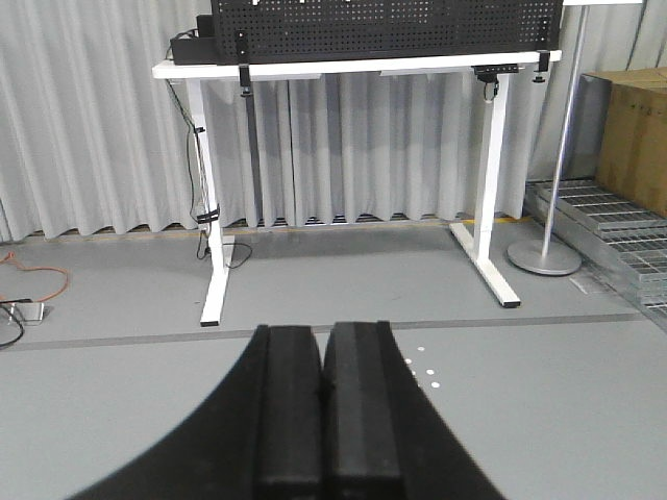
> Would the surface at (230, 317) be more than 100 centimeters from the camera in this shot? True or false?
true
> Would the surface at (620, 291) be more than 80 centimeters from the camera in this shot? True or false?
true
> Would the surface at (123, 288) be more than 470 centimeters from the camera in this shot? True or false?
false
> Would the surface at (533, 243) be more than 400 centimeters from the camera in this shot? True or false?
false
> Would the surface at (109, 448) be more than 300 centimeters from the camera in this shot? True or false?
false
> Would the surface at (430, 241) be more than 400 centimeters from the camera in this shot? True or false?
false
